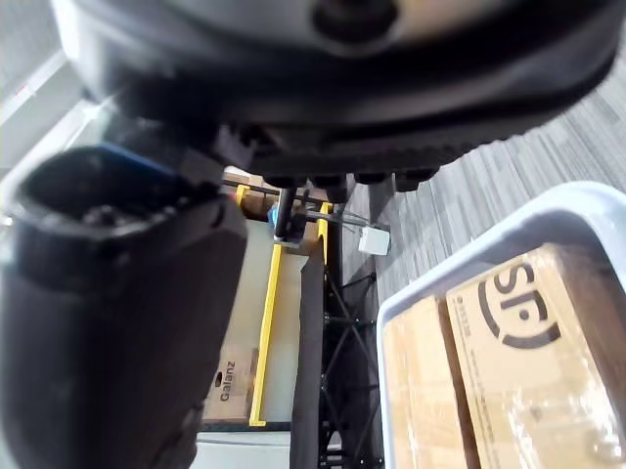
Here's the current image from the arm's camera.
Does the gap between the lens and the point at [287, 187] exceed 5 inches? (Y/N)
N
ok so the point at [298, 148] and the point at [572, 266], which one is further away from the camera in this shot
point at [572, 266]
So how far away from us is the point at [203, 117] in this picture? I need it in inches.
2
